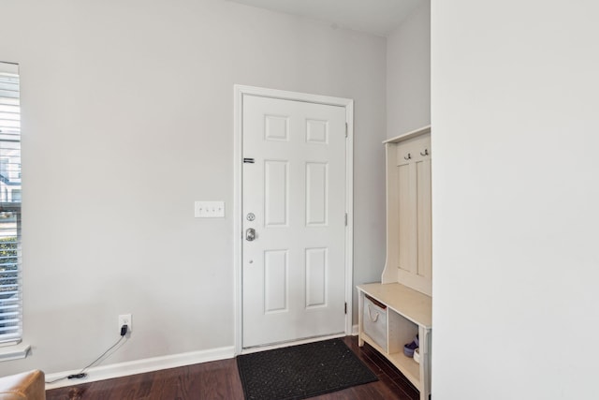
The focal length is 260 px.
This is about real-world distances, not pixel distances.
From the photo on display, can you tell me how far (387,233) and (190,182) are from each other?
1592mm

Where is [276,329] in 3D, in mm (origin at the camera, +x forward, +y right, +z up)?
(2105, -183, -1029)

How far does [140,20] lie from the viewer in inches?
70.8

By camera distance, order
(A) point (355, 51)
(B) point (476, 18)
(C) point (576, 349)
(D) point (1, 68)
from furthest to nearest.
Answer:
1. (A) point (355, 51)
2. (D) point (1, 68)
3. (B) point (476, 18)
4. (C) point (576, 349)

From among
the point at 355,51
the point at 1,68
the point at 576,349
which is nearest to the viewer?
the point at 576,349

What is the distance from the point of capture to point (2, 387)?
700 mm

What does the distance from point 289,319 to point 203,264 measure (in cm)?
82

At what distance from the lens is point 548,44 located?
729 millimetres

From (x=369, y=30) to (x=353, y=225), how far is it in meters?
1.72

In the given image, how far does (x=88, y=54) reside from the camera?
171 cm

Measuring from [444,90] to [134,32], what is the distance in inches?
77.8

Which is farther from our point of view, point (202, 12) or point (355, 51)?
point (355, 51)

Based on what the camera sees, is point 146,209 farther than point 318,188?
No

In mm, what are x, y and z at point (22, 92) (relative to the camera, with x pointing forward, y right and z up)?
(1610, -1686, 656)

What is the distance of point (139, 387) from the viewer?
5.44 ft

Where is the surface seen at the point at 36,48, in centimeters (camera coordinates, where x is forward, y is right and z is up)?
(162, -161, 93)

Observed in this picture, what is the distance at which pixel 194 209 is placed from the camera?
192 centimetres

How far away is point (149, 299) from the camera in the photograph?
1.83m

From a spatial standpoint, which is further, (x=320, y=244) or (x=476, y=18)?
(x=320, y=244)

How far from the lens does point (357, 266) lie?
7.65 feet

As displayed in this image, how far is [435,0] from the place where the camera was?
1.06 metres

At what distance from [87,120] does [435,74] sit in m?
2.03

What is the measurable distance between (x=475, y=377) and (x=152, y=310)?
1.88 metres
